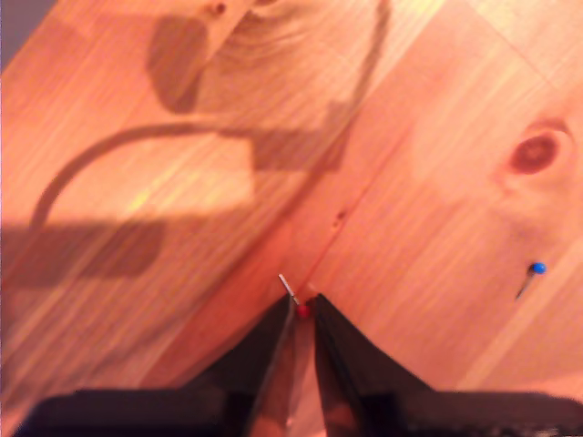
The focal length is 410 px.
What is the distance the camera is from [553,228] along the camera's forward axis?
14.1 cm

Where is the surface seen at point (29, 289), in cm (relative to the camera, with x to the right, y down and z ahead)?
(-8.1, 2.1, 12.5)

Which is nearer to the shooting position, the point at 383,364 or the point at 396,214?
the point at 383,364

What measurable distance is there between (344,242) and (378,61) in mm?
58

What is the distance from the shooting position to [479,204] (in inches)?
5.42

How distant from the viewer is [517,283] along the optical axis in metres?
0.142

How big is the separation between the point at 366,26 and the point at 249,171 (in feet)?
0.188

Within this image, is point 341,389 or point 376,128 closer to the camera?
point 341,389

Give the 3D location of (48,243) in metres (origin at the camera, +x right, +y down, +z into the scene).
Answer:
(-0.075, 0.007, 0.124)

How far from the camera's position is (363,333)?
0.138 m

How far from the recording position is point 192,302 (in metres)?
0.131

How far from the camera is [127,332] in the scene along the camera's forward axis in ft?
0.426

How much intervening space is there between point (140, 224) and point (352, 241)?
67mm

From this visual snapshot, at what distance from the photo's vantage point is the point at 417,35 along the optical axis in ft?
0.424

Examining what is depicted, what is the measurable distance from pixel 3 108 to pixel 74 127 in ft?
0.066

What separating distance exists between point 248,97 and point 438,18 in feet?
0.211

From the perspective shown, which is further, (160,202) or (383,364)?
(160,202)

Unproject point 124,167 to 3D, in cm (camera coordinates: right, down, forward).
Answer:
(-5.2, -1.6, 12.4)

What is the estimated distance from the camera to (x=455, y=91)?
0.132 metres

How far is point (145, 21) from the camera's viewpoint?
0.120 m

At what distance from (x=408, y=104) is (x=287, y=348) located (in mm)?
83
